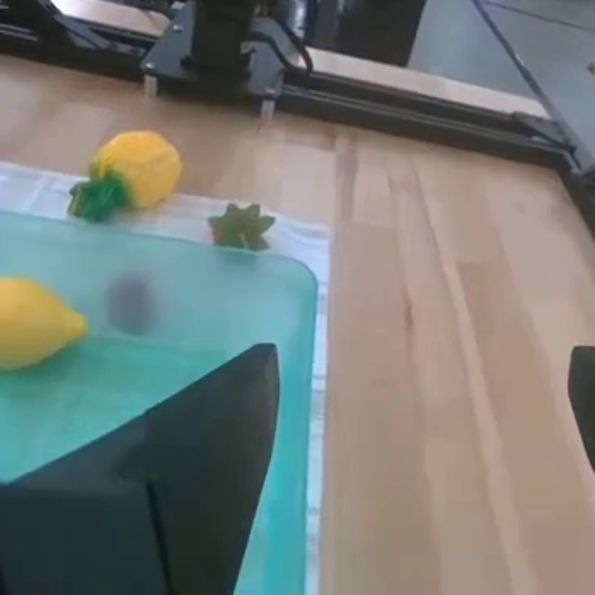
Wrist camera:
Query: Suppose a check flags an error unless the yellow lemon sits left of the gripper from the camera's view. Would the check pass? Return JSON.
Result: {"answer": "yes"}
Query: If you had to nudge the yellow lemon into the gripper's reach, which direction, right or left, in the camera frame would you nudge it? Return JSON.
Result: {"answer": "right"}
